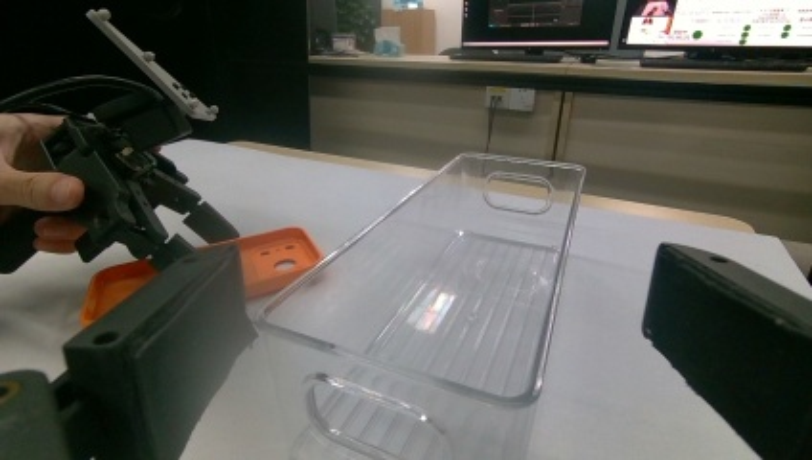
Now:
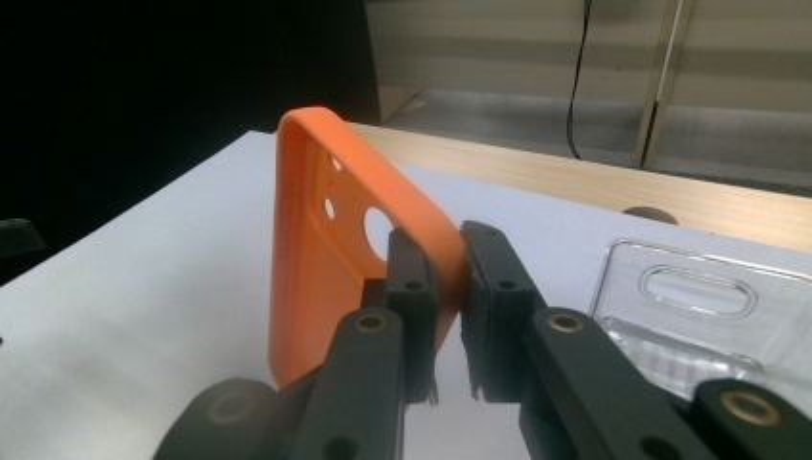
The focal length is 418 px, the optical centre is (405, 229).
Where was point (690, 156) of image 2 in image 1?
hidden
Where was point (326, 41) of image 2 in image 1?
[269, 116]
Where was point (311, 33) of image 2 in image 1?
[256, 108]
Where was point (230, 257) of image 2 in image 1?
hidden
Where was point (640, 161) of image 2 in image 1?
hidden
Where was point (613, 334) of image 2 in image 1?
[468, 238]
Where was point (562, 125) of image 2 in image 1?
hidden
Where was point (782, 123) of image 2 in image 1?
hidden
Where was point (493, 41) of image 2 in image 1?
[416, 139]
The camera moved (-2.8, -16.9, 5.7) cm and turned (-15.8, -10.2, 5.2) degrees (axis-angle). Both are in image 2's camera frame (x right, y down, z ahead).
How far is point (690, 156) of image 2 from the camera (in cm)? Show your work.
Match in image 1: hidden, so can't triangulate
Depth by eye ≈ 146.8 cm
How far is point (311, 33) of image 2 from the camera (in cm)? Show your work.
Match in image 1: (256, 108)
Lens distortion: small
Without the rotation = (256, 108) rotated by (15.8, 10.2, -5.2) degrees = (307, -9)
Shift in y = -9 - 33 = -42 px
Pixels from centre = -9 - 229 = -238 px
Depth = (focal length · move down - pixels from centre · move ahead) / shift = (418 · (-16.9) - (-238) · 5.7) / (-42) = (-7064.2 - (-1356.6)) / (-42) = -5707.6 / (-42) = 135.9 cm
